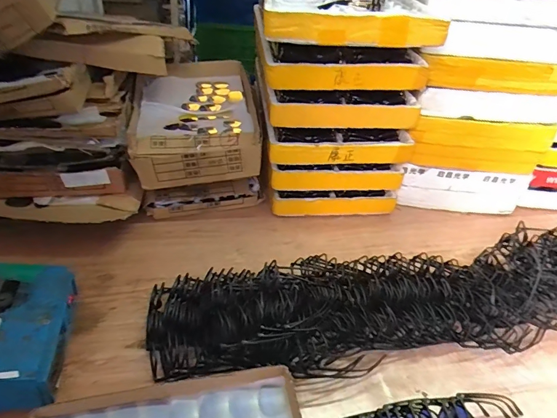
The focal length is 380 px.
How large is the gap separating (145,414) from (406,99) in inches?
33.61

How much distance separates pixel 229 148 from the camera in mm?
928

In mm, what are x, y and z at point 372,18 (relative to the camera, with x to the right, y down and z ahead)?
(176, -356, 716)

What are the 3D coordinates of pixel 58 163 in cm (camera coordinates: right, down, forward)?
(-48.5, -10.1, 84.6)

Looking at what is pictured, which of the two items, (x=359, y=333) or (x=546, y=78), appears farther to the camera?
(x=546, y=78)

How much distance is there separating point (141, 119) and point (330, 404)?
0.768 m

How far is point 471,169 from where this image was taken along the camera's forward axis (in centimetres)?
106.8

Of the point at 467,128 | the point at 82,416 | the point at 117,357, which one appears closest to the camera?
the point at 82,416

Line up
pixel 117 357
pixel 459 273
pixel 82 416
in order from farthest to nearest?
pixel 459 273, pixel 117 357, pixel 82 416

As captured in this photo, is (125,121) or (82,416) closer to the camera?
(82,416)

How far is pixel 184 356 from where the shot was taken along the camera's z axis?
680mm

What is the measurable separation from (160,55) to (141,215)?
0.397 m

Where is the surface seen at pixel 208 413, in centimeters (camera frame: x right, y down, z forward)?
(-11.2, 32.6, 61.1)

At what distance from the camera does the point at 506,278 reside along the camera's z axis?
81.2 centimetres

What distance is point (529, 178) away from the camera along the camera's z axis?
3.477 ft

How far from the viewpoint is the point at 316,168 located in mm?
1010

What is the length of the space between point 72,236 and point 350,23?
2.431 ft

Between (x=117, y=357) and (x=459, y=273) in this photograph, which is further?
(x=459, y=273)

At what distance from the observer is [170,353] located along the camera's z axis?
0.678 meters

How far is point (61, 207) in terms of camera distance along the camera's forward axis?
88.2 cm

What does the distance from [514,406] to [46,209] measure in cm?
101.5

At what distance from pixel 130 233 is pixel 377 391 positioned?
0.645 metres

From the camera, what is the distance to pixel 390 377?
0.706m
